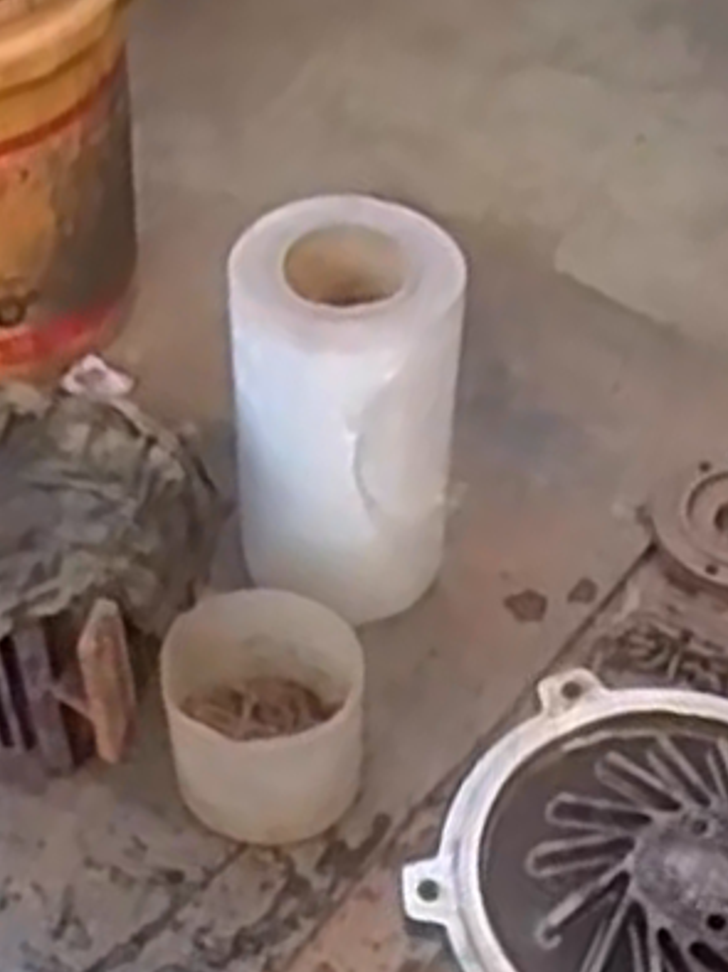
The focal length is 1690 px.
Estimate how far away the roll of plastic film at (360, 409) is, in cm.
108.5
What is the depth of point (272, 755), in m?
1.01
